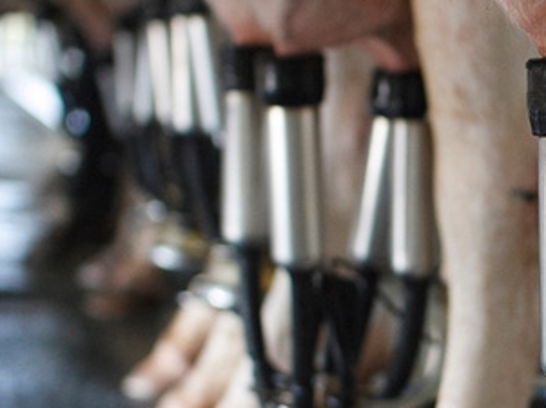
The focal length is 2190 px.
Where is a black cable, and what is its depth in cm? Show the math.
Position in the image: (407, 334)
Edge pixels: (390, 398), (423, 276)
Span in the image = √((423 - 390)² + (398 - 276)²) = 126 px
Real span ≈ 9.3 cm
Depth = focal length · real span / span in the image = 2190 · 9.3 / 126 = 161.6 cm
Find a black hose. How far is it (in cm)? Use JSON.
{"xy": [305, 349], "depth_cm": 163.8}
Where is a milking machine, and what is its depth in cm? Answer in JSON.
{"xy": [343, 292], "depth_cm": 168.4}
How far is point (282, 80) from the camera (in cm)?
160.1
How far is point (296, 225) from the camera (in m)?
1.607
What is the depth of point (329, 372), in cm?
168.2
